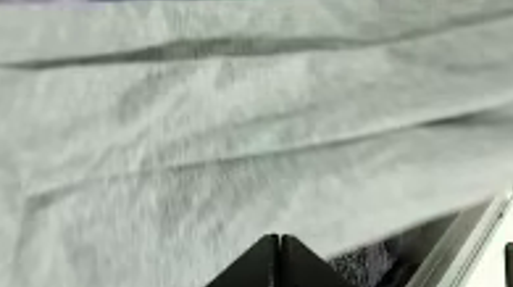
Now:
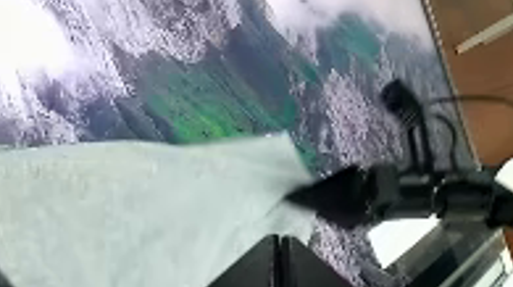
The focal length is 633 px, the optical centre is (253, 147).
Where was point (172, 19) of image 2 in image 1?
out of view
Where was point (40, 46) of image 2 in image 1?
out of view
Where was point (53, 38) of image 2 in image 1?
out of view
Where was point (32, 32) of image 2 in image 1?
out of view
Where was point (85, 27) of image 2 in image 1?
out of view
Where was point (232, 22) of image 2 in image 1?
out of view
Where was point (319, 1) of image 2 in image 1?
out of view
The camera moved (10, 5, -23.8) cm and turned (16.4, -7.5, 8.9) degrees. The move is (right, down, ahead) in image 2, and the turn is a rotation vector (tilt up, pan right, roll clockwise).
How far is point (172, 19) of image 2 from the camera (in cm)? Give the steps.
In image 1: out of view, so can't triangulate
Depth ≈ 68.5 cm
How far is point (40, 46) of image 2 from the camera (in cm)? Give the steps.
In image 1: out of view, so can't triangulate
Depth ≈ 54.6 cm
